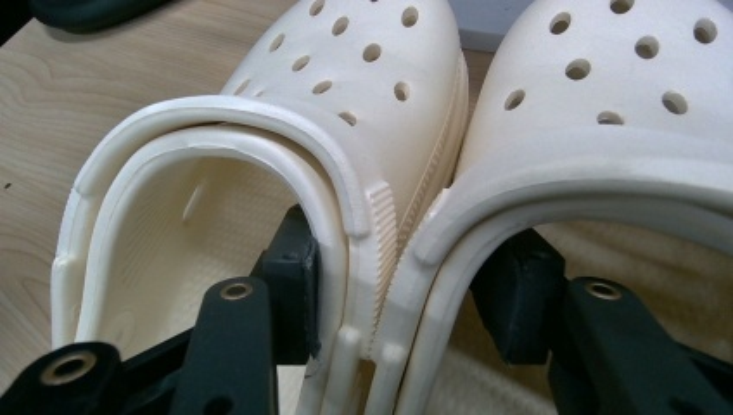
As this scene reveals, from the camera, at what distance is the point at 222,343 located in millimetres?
57

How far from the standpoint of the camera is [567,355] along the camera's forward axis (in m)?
0.068

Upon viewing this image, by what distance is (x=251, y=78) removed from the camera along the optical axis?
4.88 inches

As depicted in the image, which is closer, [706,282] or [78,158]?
[706,282]

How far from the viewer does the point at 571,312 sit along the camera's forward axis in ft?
0.217

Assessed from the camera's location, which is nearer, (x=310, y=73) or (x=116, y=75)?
(x=310, y=73)

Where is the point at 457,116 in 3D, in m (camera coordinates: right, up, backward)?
(0.031, 0.031, -0.127)

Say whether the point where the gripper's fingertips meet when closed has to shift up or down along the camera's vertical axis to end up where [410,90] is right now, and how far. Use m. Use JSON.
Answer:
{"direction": "up", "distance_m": 0.041}

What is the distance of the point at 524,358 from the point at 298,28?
0.130 metres

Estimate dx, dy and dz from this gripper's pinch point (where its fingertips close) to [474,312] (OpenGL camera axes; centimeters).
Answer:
(3.4, -3.2, -3.4)

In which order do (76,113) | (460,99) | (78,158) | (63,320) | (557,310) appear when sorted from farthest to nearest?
(76,113) → (78,158) → (460,99) → (63,320) → (557,310)

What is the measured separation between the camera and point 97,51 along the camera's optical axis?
28.5cm

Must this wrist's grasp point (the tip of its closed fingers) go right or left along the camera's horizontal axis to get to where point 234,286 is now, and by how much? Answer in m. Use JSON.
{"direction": "left", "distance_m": 0.033}

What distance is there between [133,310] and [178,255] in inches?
1.16

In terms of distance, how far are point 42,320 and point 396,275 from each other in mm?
207

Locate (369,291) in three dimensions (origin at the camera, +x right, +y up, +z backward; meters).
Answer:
(0.001, -0.015, -0.066)

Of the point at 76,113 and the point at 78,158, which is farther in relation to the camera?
the point at 76,113

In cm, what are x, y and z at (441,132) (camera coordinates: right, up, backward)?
(2.2, 2.2, -10.9)

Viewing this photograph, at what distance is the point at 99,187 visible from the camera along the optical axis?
9.3 cm

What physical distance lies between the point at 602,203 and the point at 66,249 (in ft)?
0.411

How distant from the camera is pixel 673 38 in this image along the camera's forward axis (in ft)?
0.302

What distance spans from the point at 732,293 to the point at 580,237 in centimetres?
5.0

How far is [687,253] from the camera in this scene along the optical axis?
0.459 ft

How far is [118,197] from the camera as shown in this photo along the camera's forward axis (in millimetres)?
95

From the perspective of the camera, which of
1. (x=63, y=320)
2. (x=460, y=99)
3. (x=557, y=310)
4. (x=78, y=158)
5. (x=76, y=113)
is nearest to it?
(x=557, y=310)

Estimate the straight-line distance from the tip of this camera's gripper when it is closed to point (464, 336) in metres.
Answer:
0.059
